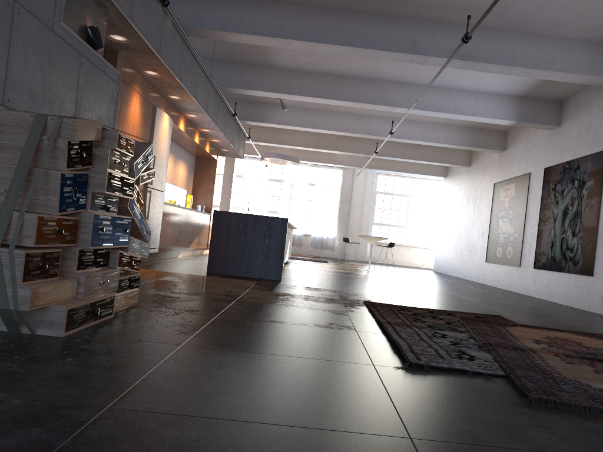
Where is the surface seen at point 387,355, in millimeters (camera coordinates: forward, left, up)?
(3308, -403, -751)

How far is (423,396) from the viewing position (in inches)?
97.3

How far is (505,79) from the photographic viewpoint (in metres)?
9.49

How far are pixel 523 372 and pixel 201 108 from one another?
7443mm

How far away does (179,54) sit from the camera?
24.0ft

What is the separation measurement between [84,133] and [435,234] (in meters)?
20.0

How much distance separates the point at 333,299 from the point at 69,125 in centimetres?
380

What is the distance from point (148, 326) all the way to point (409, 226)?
19318 mm

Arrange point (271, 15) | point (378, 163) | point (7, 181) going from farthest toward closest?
1. point (378, 163)
2. point (271, 15)
3. point (7, 181)

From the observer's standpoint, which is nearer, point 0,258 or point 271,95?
point 0,258

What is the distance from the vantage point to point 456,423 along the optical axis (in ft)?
6.98

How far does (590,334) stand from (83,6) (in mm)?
5783

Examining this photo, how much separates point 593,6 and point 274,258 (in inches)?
213

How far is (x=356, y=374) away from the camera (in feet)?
9.00

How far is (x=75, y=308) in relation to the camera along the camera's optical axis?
9.76 ft

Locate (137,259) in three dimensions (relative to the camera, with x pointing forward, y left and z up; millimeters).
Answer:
(4165, 1487, -179)

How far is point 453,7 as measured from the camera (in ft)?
22.8

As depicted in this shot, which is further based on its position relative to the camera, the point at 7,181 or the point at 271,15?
the point at 271,15

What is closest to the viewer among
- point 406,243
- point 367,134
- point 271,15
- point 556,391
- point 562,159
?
point 556,391

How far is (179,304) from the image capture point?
447cm

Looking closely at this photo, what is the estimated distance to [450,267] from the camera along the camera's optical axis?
56.6ft

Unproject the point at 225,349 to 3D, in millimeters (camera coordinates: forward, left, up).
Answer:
(2976, 561, -642)

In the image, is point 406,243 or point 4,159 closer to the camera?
point 4,159
